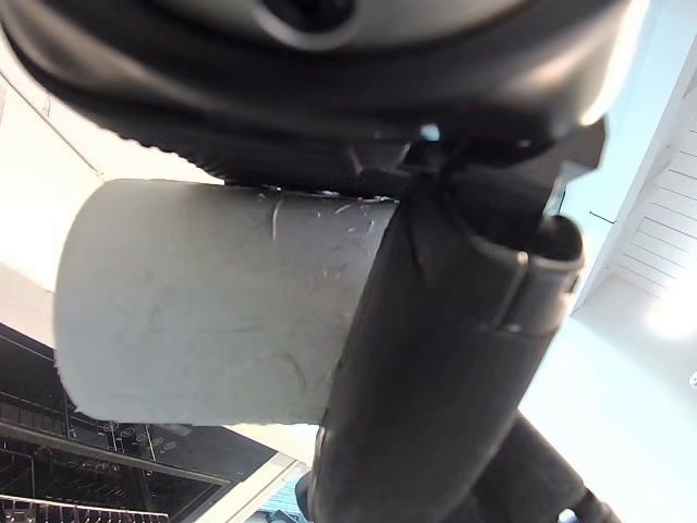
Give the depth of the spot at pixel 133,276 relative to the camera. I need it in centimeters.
6.8 cm
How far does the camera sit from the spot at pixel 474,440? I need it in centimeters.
5.8 cm
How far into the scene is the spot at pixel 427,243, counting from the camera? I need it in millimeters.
48 mm
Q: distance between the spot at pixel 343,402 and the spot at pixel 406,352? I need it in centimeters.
2.0 cm
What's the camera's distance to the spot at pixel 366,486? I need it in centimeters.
6.6 cm
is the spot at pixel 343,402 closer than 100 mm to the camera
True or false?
true
